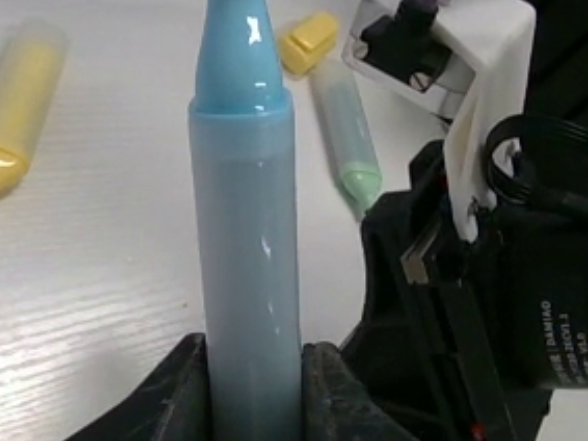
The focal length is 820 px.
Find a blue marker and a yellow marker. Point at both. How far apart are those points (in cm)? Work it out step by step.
Blue marker: at (242, 119), depth ~ 10.4 cm
Yellow marker: at (17, 107), depth ~ 31.9 cm
Gap in the image plane ~ 11.1 cm
Depth gap = 31.9 - 10.4 = 21.5 cm
Total distance = sqrt(gap in the image plane**2 + depth gap**2) = sqrt(11.1**2 + 21.5**2) = 24.2 cm
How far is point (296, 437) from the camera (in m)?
0.095
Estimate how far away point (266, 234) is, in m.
0.110
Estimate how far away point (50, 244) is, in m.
0.309
